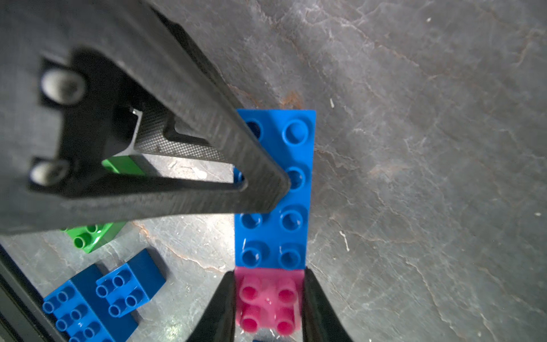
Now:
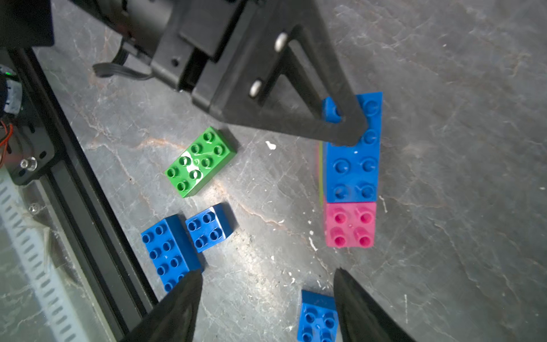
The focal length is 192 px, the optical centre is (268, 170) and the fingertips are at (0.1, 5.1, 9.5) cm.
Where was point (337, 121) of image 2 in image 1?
[237, 187]
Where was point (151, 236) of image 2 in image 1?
[55, 303]
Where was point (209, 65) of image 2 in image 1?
out of view
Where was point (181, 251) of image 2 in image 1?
[98, 316]
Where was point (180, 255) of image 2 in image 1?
[97, 321]
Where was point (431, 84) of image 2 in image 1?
[408, 80]
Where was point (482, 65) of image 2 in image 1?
[478, 49]
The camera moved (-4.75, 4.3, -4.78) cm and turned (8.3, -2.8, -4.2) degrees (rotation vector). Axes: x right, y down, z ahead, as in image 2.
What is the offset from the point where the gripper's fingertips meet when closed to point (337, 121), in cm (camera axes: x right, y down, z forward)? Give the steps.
In image 1: (237, 187)
Lens distortion: small
With the camera's turn undone = (237, 187) rotated by (-8.3, 2.8, 4.2) degrees = (244, 213)
Shift in x = 244 - 337 = -93 px
Pixels from centre = 244 - 268 = -24 px
Depth = (focal length * move right - pixels from centre * move ahead) / shift = (192 * (-4.75) - (-24) * (-4.78)) / (-93) = (-912 - 114.72) / (-93) = -1026.72 / (-93) = 11.0 cm
Right of the camera ~ 4.0 cm
Down from the camera ~ -2.6 cm
From the fingertips = (right, down, depth) - fingertips = (4.0, -2.6, 11.0) - (0.1, 5.1, 9.5) = (3.9, -7.7, 1.5) cm
Between the fingers? no
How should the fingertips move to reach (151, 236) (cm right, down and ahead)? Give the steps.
In image 1: (55, 303)
Lens distortion: small
With the camera's turn undone = (55, 303) rotated by (-8.3, 2.8, 4.2) degrees = (43, 322)
Shift in x = 43 - 151 = -108 px
Pixels from centre = 43 - 268 = -225 px
Depth = (focal length * move right - pixels from centre * move ahead) / shift = (192 * (-4.75) - (-225) * (-4.78)) / (-108) = (-912 - 1075.5) / (-108) = -1987.5 / (-108) = 18.4 cm
Right of the camera ~ -11.3 cm
Down from the camera ~ 5.9 cm
From the fingertips = (right, down, depth) - fingertips = (-11.3, 5.9, 18.4) - (0.1, 5.1, 9.5) = (-11.4, 0.8, 8.9) cm
Between the fingers? no
